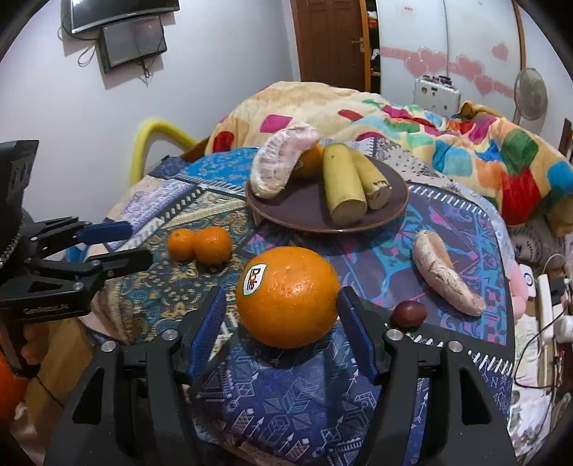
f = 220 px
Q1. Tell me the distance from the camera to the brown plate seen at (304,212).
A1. approximately 23.6 cm

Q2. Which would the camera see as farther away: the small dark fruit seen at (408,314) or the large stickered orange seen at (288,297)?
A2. the small dark fruit

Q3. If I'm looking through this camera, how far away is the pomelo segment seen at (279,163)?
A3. approximately 24.2 cm

